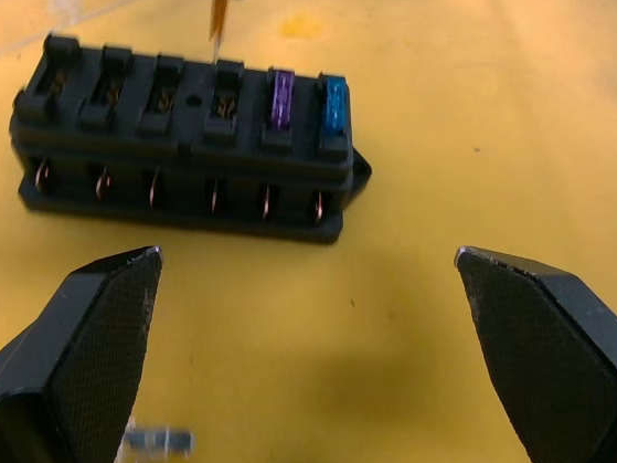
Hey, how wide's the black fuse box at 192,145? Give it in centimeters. about 5.1 centimeters
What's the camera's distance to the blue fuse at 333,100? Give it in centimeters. about 12.9 centimeters
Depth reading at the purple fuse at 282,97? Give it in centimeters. about 12.6 centimeters
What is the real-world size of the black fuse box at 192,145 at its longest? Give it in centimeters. about 10.8 centimeters
